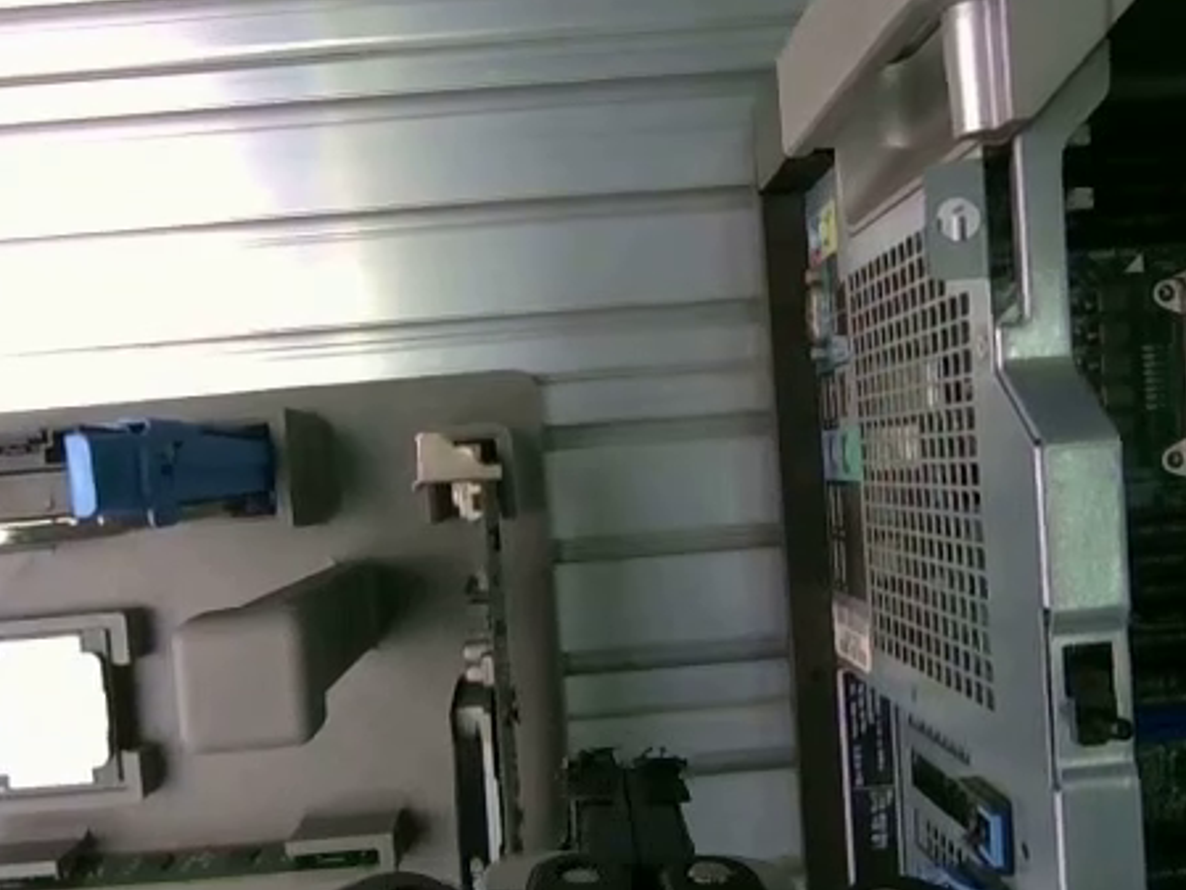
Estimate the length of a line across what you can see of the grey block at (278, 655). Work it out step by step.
Actual size ≈ 3.3 cm
Endpoints: (273, 595), (286, 745)
Size in pixels = sqrt((286 - 273)^2 + (745 - 595)^2) = 151 px
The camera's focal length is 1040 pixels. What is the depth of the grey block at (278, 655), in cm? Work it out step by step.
Distance from the camera = focal length * actual size / size in pixels = 1040 * 3.3 / 151 = 22.7 cm
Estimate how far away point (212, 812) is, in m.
0.36
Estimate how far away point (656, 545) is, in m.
0.36
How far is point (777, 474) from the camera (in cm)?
35.2
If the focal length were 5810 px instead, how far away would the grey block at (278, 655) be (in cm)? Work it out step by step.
Distance from the camera = focal length * actual size / size in pixels = 5810 * 3.3 / 151 = 127.0 cm
